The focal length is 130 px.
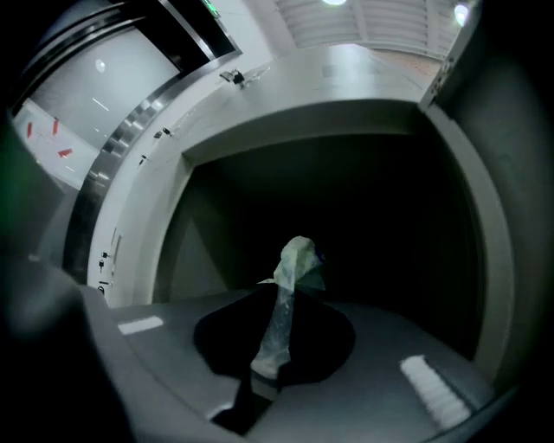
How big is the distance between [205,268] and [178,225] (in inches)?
2.97

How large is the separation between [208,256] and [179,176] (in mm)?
117

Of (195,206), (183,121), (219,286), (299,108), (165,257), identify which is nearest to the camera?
(299,108)

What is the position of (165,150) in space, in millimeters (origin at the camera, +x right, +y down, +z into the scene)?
(-244, -150, 211)

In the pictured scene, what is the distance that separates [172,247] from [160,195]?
0.062m

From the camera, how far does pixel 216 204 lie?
18.2 centimetres

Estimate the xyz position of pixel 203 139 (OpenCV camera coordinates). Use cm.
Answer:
(-7.7, -8.2, 11.2)

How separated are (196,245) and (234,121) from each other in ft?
0.511

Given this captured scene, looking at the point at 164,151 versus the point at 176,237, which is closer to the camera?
the point at 176,237

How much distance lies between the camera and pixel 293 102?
0.075 metres

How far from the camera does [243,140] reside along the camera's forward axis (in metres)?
0.101

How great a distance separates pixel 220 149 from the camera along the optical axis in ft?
0.371

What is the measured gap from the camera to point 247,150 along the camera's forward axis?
10.6 centimetres

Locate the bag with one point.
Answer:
[298, 257]

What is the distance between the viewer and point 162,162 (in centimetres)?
17.3

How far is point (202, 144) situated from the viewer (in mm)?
116

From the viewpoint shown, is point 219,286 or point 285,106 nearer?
point 285,106

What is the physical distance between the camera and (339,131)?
0.241ft
